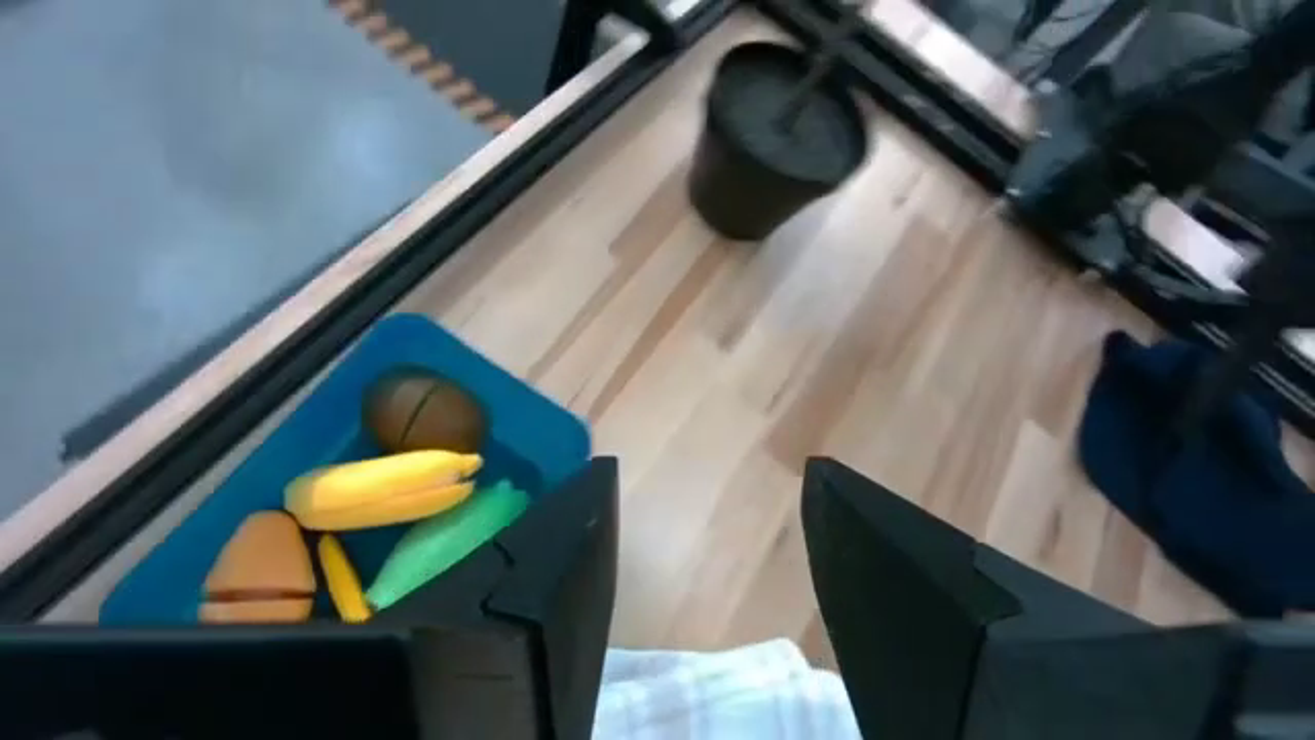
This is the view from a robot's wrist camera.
Question: If I poke the orange carrot on its right side, will it slide toward the centre of the photo?
Answer: no

Question: Starting from the middle of the photo, should the arm slide left or right to touch the banana?
Answer: left

Question: If you covered the half of the photo that doesn't show the banana, which half would stay visible, right or left?
Answer: left

